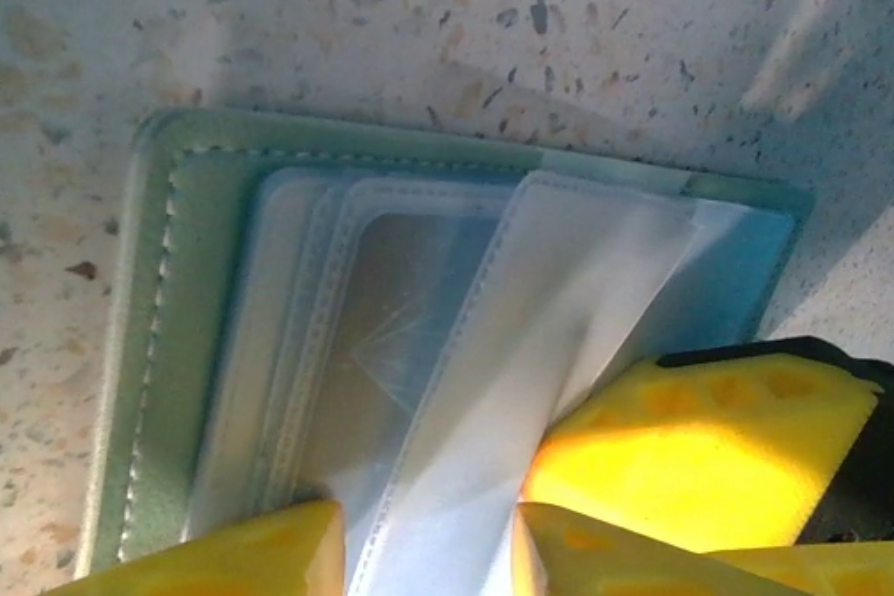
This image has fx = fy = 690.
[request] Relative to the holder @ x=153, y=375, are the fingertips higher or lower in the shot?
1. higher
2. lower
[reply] 2
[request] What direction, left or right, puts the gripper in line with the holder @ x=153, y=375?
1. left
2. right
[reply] 1
